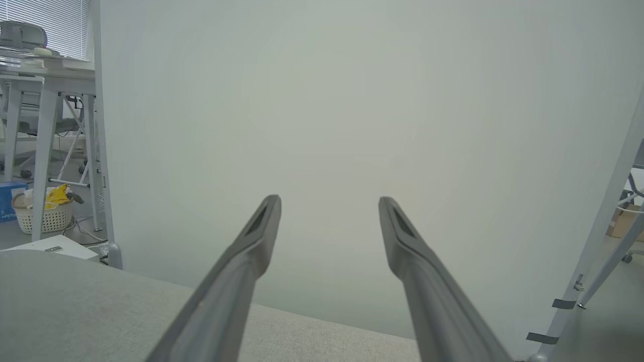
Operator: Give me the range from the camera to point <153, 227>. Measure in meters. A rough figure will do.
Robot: 0.71 meters
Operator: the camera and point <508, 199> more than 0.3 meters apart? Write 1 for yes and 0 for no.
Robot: 1
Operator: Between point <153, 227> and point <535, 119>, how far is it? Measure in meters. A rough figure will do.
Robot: 0.95 meters
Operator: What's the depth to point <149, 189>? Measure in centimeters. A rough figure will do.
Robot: 68 centimeters
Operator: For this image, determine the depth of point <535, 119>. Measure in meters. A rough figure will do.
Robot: 0.44 meters
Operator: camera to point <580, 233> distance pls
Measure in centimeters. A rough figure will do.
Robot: 46 centimeters
